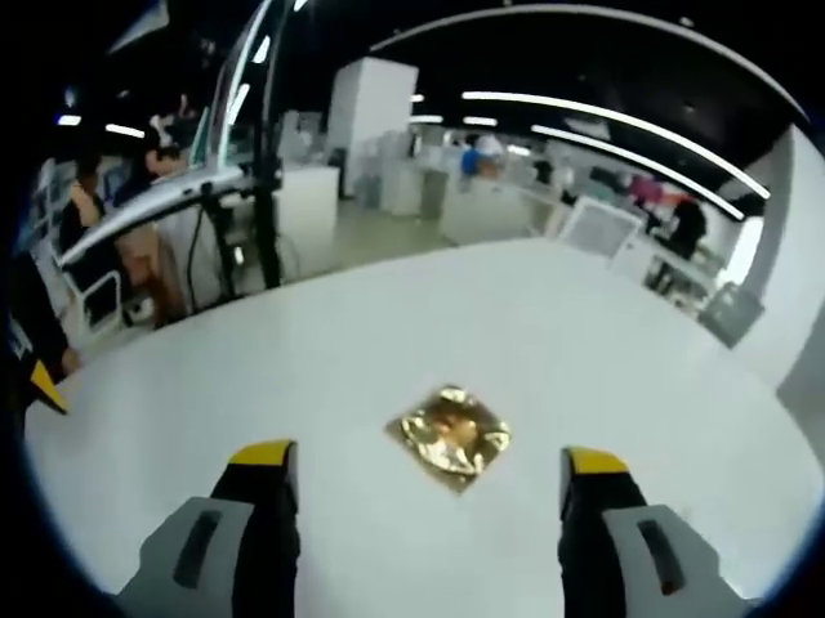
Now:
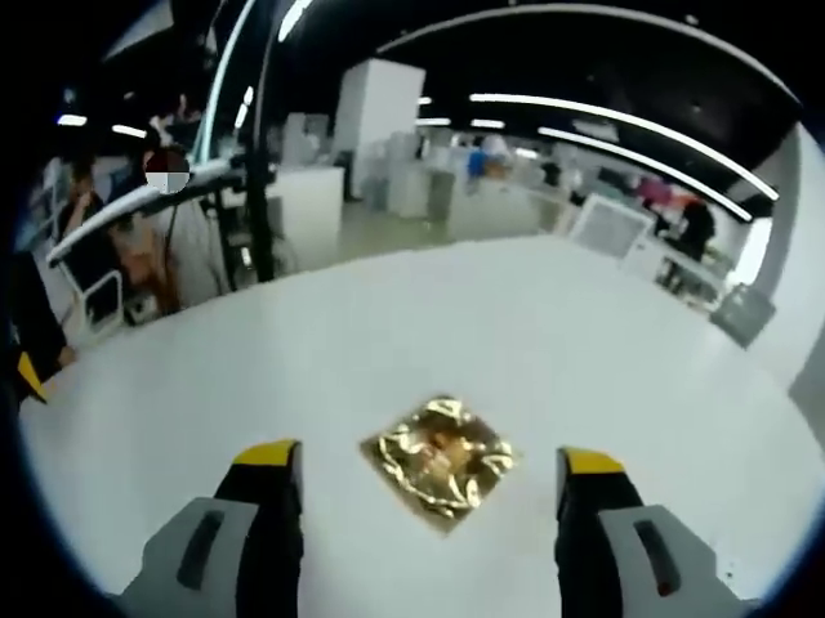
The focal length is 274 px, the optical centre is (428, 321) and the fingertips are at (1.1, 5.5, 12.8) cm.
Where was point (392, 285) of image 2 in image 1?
[398, 288]
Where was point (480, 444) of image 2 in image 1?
[482, 424]
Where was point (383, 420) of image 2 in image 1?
[404, 406]
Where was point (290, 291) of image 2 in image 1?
[302, 296]
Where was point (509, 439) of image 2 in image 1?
[507, 420]
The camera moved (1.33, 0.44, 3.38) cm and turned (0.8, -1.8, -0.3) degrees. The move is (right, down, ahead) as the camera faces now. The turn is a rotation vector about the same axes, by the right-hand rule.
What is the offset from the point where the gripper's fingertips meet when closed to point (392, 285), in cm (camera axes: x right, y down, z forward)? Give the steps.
Same point in image 1: (398, 288)
Lens distortion: small
Without the rotation = (398, 288) rotated by (-0.8, 1.8, 0.3) degrees = (407, 292)
Parallax in x = 407 - 392 = 15 px
Pixels from centre = 407 - 428 = -21 px
Depth = (focal length * move right - pixels from centre * move ahead) / parallax = (274 * 1.33 - (-21) * 3.38) / 15 = (364.42 - (-70.98)) / 15 = 435.4 / 15 = 29.0 cm
Right of the camera = (x - centre x) * depth / focal length = (392 - 428) * 29.0 / 274 = -3.8 cm
Down from the camera = (y - centre y) * depth / focal length = (285 - 321) * 29.0 / 274 = -3.8 cm
From the fingertips = (right, down, depth) - fingertips = (-3.8, -3.8, 29.0) - (1.1, 5.5, 12.8) = (-4.9, -9.3, 16.2) cm
Would the fingertips close on that exact spot? no
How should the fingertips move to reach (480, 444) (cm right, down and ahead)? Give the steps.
Same point in image 1: (482, 424)
Lens distortion: too large to triangulate
Depth ~ 13.7 cm
Right of the camera ~ 2.8 cm
Down from the camera ~ 6.8 cm
From the fingertips = (right, down, depth) - fingertips = (2.8, 6.8, 13.7) - (1.1, 5.5, 12.8) = (1.7, 1.3, 0.9) cm
Would the fingertips close on that exact spot? maybe
